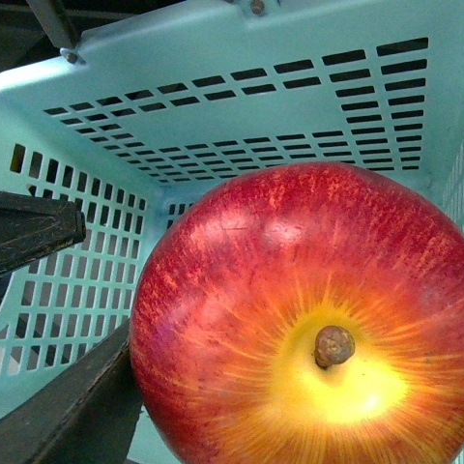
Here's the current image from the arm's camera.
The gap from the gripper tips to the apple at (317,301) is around 36mm.
